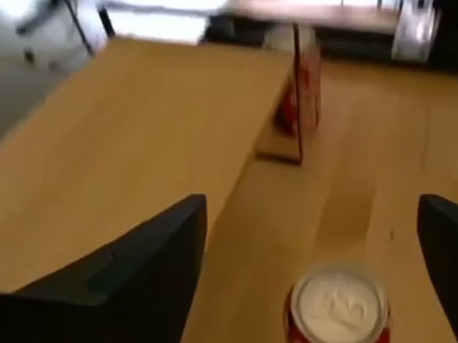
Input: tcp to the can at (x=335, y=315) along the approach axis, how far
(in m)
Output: 0.084
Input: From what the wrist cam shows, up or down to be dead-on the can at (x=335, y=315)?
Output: down
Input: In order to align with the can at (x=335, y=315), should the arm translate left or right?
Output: right
